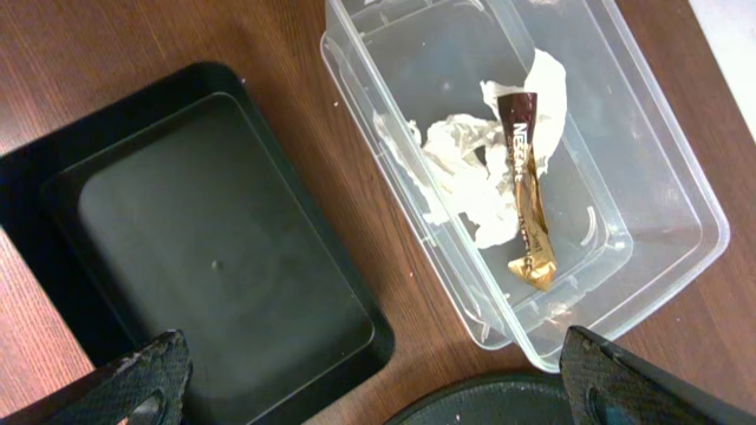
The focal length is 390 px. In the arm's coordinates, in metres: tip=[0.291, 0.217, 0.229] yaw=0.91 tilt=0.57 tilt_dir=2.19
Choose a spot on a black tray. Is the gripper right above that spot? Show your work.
Black tray: pixel (167, 228)
Spot straight below the gripper: (328, 275)
Offset right in the image ≈ -0.130 m
Offset up in the image ≈ 0.039 m
Image right, in the arm's axes = (cos(yaw), sin(yaw)) = (cos(0.91), sin(0.91)) = (0.614, 0.790)
Image up, in the arm's axes = (-sin(yaw), cos(yaw)) = (-0.790, 0.614)
Move = offset right × image right + offset up × image up = -0.130 × (0.614, 0.790) + 0.039 × (-0.790, 0.614) = (-0.111, -0.079) m
Goal = tip + move = (0.291, 0.217) + (-0.111, -0.079) = (0.180, 0.138) m
Distance to move = √((-0.111)² + (-0.079)²) = 0.136 m
Lined up (within 0.02 m)? 0.136 ≥ 0.02, so no
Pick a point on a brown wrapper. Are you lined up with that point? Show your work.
Brown wrapper: pixel (534, 267)
Spot straight below the gripper: (328, 275)
Offset right in the image ≈ 0.178 m
Offset up in the image ≈ 0.008 m
Image right, in the arm's axes = (cos(yaw), sin(yaw)) = (cos(0.91), sin(0.91)) = (0.614, 0.790)
Image up, in the arm's axes = (-sin(yaw), cos(yaw)) = (-0.790, 0.614)
Move = offset right × image right + offset up × image up = 0.178 × (0.614, 0.790) + 0.008 × (-0.790, 0.614) = (0.103, 0.146) m
Goal = tip + move = (0.291, 0.217) + (0.103, 0.146) = (0.394, 0.363) m
Distance to move = √(0.103² + 0.146²) = 0.179 m
Lined up (within 0.02 m)? 0.179 ≥ 0.02, so no
